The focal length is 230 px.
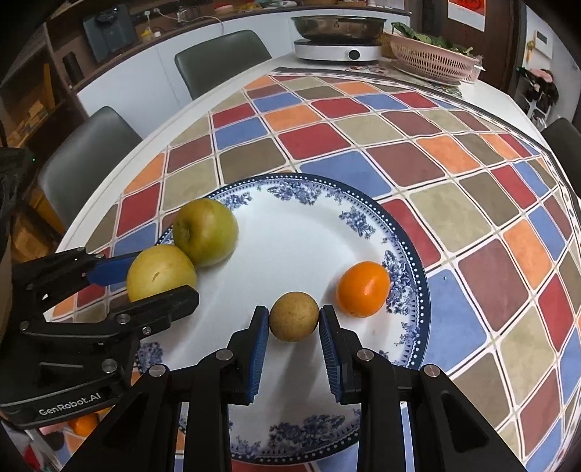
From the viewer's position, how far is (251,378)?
0.223ft

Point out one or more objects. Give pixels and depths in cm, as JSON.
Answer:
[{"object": "yellow apple", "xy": [158, 274], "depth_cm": 11.5}, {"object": "small round brown fruit", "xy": [294, 316], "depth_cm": 10.6}, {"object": "greener apple", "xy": [206, 232], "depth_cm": 14.4}, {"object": "small orange", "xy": [364, 289], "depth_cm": 11.8}]

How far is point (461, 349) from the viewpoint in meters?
0.107

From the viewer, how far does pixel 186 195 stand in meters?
0.227

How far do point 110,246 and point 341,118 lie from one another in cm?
33.5

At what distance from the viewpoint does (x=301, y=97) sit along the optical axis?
0.331 metres

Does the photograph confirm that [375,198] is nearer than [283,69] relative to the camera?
Yes

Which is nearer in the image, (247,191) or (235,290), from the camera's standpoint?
(235,290)

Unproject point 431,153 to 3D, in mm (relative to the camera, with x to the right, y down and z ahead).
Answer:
(164, -100, 216)

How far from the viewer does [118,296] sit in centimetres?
16.9

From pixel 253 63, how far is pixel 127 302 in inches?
33.52

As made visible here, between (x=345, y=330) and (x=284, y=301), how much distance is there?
34mm

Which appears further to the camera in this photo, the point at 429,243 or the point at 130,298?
the point at 429,243

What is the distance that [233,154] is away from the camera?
256 millimetres

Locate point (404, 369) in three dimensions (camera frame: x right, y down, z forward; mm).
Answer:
(42, 49, 66)

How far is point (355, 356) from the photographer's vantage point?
74 mm

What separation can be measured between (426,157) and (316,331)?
21.9cm

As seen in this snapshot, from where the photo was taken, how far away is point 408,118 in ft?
0.868
